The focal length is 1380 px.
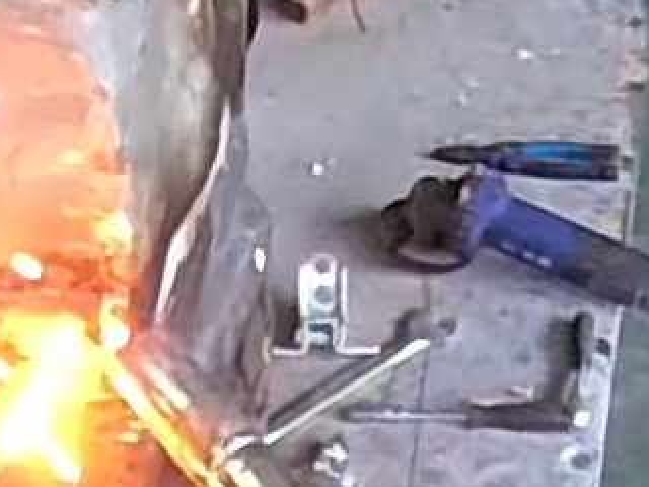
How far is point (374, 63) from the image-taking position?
1.820 meters

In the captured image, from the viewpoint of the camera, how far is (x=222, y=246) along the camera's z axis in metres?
0.480

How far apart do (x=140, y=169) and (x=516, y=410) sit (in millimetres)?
946

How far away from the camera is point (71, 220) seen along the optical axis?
398 mm

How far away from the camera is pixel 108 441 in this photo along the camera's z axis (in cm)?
44.0

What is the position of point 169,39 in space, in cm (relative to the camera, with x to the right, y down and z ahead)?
(-4.6, -6.0, 40.5)

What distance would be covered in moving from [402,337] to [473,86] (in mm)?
490

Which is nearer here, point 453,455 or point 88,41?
point 88,41

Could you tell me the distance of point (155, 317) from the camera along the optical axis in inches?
16.54

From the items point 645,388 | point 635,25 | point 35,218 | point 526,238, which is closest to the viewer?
point 35,218

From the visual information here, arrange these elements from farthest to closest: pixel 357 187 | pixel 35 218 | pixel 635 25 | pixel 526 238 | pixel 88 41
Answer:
pixel 635 25
pixel 357 187
pixel 526 238
pixel 35 218
pixel 88 41

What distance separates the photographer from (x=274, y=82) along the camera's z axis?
5.797 ft

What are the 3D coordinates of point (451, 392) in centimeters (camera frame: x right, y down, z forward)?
(12.1, 14.3, 133.7)

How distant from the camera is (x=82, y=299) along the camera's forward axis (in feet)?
1.350

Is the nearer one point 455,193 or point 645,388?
point 455,193

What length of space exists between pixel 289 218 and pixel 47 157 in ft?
3.655

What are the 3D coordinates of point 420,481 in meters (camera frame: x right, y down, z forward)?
(0.085, 0.212, 1.239)

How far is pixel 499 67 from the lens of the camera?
179.5 centimetres

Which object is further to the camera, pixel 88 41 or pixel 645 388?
pixel 645 388

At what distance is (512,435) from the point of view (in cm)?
127.7

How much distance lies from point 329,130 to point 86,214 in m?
1.288

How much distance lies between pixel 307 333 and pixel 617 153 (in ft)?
1.546

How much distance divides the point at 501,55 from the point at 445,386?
624 millimetres
